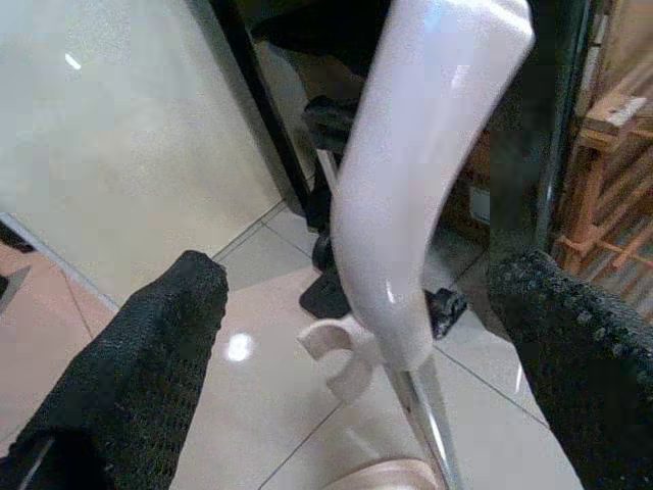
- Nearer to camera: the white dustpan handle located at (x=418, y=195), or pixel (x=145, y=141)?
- Closer: the white dustpan handle located at (x=418, y=195)
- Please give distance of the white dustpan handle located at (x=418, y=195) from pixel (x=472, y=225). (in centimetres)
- Close to 86.0cm.
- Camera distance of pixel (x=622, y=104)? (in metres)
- I'd say 0.437m.
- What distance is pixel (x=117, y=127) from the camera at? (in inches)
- 34.5in.
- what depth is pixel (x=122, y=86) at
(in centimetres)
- Around 84.9cm.
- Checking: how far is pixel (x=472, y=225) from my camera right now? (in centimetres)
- Around 88.0cm.
